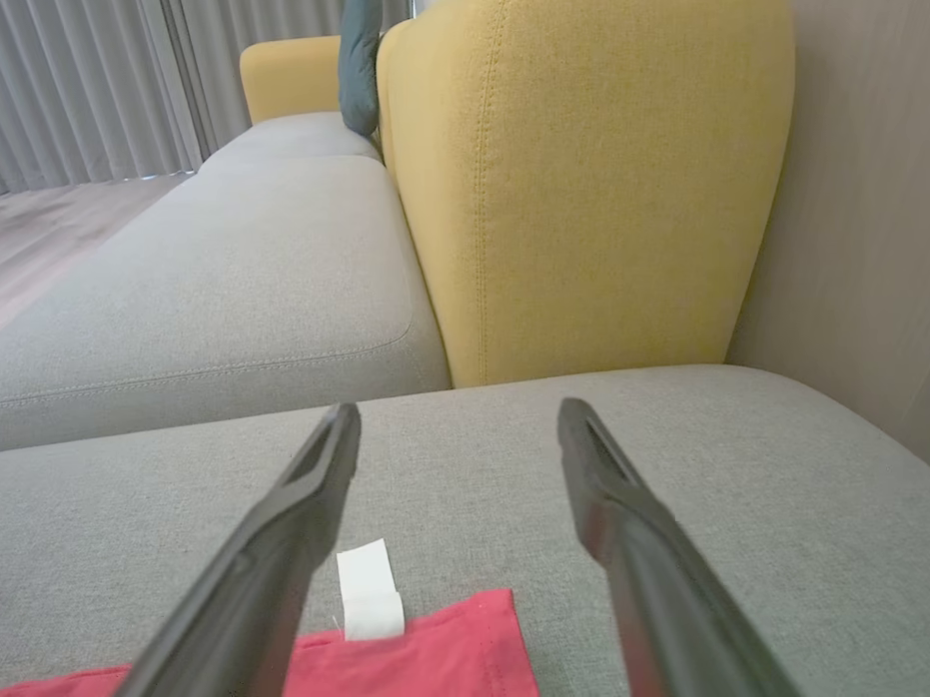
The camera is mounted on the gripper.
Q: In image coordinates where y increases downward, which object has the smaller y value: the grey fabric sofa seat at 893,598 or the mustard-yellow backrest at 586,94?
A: the mustard-yellow backrest
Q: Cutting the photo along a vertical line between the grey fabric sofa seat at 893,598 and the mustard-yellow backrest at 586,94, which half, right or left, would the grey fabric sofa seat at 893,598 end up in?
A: right
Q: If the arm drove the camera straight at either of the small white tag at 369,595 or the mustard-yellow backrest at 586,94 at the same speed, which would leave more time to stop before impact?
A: the mustard-yellow backrest
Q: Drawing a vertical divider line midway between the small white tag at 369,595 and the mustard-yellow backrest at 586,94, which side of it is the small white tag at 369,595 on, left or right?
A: left
